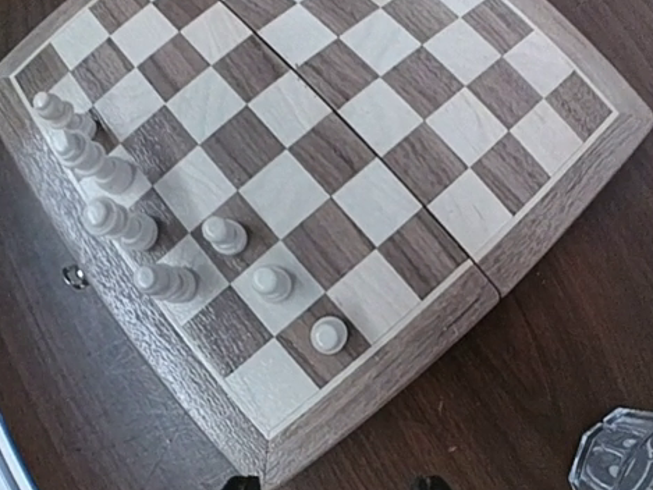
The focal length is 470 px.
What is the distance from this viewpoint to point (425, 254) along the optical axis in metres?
0.206

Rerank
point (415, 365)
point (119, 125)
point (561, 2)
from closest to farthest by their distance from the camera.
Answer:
point (415, 365) → point (119, 125) → point (561, 2)

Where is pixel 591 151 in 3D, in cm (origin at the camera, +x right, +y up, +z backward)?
(13.4, 4.8, -21.1)

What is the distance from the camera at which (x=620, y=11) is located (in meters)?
0.251

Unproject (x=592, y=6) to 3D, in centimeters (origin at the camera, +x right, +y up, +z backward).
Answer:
(17.5, 15.8, -25.1)

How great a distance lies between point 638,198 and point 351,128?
172 mm

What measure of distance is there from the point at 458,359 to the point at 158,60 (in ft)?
0.710

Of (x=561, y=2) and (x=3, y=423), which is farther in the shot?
(x=561, y=2)

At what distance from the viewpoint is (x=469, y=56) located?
220 millimetres

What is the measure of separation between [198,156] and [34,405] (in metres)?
0.170

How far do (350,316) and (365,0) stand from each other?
0.527 ft

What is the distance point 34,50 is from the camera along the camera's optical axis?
22.8 cm

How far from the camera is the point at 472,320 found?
0.201 m

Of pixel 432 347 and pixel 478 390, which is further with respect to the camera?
pixel 478 390

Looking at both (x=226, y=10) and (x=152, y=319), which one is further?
(x=226, y=10)

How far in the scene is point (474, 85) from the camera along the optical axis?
21.7 centimetres

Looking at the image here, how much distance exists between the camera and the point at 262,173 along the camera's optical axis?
21.3 cm

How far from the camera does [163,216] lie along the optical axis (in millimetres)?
212

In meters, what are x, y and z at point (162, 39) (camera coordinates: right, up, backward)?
(-0.087, 0.109, -0.225)

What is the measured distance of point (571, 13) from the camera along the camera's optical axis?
0.822 ft

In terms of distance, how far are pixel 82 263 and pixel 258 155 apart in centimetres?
10.1

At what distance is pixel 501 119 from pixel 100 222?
0.606 feet

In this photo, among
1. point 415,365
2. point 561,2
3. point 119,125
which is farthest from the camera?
point 561,2
